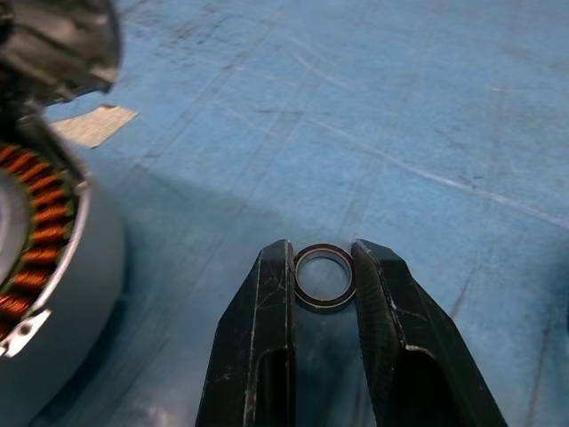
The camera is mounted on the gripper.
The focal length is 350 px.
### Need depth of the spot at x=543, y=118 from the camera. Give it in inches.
Maybe 5.9 in.

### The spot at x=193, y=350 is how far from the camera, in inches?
Looks like 3.8 in.

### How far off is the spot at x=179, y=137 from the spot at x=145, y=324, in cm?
roughly 7.4 cm

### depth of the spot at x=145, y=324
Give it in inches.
Maybe 3.9 in.

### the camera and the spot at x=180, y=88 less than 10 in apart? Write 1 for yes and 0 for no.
1

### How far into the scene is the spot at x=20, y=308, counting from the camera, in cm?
Roughly 7.3 cm from the viewpoint.

